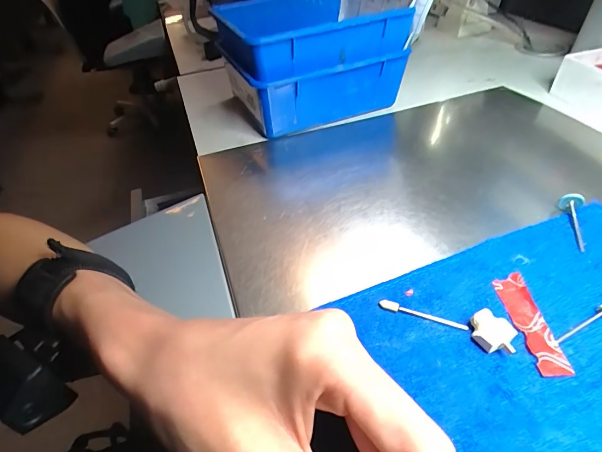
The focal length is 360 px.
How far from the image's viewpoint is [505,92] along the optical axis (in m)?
0.43

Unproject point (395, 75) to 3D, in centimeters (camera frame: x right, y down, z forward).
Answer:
(9.8, -15.9, 38.5)

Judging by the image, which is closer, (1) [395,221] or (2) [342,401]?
(2) [342,401]

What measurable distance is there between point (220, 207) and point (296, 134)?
12.9cm

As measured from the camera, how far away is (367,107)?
0.40m

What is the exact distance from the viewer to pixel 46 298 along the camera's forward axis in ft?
0.63

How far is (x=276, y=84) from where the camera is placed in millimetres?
324

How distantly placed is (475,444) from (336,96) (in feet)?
1.01

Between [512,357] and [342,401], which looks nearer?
[342,401]

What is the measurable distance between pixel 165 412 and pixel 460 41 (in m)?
0.64

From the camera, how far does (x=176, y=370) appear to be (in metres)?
0.13

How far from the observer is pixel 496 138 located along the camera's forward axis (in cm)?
47.9

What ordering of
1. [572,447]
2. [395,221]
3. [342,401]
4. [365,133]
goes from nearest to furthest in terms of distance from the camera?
[342,401] → [572,447] → [395,221] → [365,133]

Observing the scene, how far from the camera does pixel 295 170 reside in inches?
12.83

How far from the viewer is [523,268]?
0.23 metres

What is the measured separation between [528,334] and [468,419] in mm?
61

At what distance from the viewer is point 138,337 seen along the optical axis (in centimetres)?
15.5

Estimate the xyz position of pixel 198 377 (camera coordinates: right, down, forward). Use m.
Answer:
(-0.039, 0.057, 0.133)

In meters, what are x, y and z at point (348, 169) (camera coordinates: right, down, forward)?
(0.042, -0.050, 0.323)

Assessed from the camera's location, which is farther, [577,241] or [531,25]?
[531,25]

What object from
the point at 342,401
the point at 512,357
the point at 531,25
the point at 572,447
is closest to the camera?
the point at 342,401

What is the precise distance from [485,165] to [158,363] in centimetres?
49.6

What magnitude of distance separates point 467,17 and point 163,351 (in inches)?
25.11
